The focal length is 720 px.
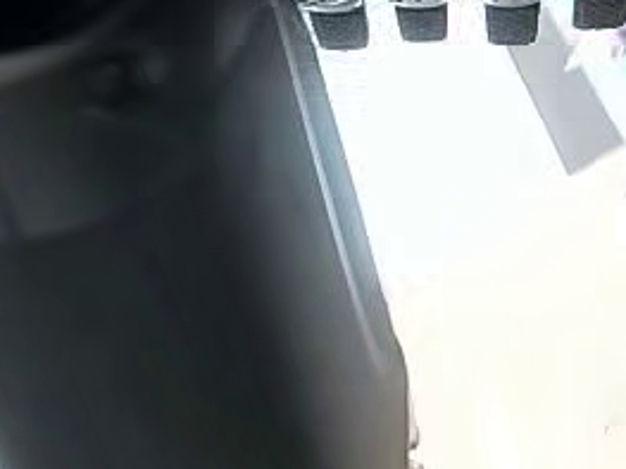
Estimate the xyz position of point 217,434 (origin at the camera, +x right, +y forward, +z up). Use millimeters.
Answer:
(-7, 62, -16)

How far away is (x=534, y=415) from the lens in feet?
2.711

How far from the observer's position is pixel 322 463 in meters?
0.066

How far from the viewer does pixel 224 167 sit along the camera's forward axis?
0.055 m

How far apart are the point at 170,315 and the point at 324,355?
1.4 centimetres

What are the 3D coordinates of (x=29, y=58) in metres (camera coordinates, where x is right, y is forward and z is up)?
(-0.018, 0.051, 0.012)

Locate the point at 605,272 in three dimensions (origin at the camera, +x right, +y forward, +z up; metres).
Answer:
(0.351, 0.830, -0.049)

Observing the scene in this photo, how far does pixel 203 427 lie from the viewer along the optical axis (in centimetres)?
6.1

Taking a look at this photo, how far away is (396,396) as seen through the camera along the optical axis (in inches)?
2.97

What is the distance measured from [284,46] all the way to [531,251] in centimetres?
90.1

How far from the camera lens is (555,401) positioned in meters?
0.816

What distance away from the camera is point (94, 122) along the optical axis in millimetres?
52

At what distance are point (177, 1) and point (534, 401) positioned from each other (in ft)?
2.796

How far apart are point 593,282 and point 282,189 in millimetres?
850

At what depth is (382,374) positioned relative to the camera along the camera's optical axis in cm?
7.2

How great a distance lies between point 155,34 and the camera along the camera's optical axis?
0.169 ft

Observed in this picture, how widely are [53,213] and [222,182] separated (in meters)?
0.011
